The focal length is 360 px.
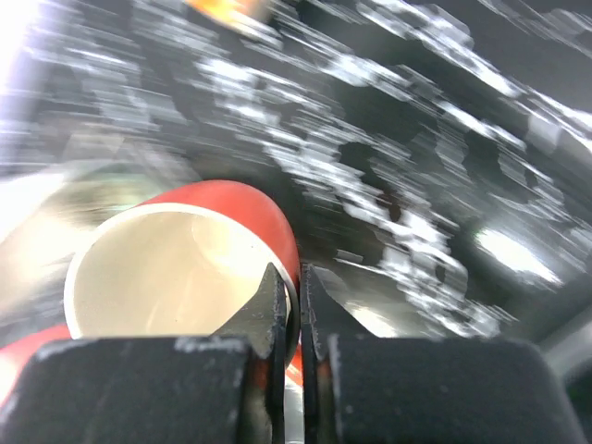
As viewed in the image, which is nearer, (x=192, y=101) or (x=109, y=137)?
(x=192, y=101)

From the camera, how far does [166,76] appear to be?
1.395 ft

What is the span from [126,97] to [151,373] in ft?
1.662

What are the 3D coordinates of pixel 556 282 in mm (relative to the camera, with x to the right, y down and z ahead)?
(190, 42, 265)

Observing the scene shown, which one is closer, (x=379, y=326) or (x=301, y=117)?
(x=379, y=326)

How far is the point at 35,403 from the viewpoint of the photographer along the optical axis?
3.0 centimetres

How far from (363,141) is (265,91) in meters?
0.118

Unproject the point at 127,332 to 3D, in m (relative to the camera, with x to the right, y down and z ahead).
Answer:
(-0.074, 0.046, 0.155)

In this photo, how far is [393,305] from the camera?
32.0 cm

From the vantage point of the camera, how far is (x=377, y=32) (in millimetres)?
312

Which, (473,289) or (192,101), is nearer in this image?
(473,289)

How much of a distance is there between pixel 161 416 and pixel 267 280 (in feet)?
0.297

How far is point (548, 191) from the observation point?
26.4 centimetres

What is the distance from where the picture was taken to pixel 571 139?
256 mm

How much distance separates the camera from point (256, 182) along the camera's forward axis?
0.377 metres

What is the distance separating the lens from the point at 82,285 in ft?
0.451

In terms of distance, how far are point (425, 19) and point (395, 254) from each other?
0.197 meters
